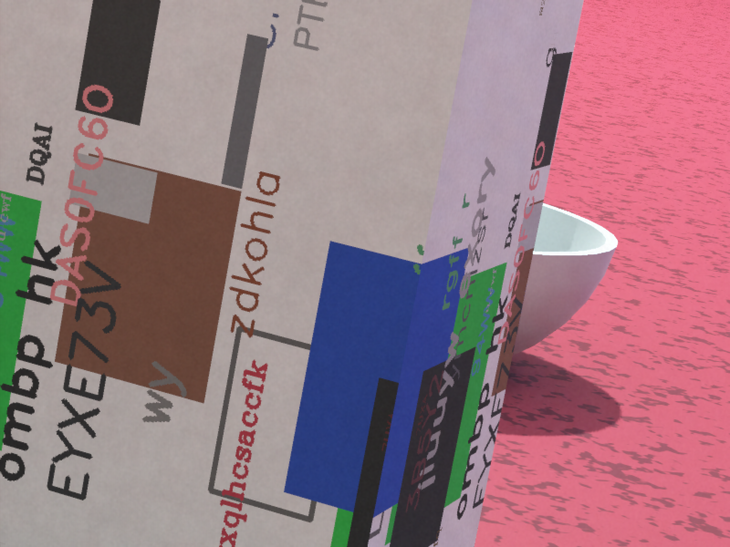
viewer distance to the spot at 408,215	370 mm
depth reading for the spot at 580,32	1656 mm
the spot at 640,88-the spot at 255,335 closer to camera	the spot at 255,335
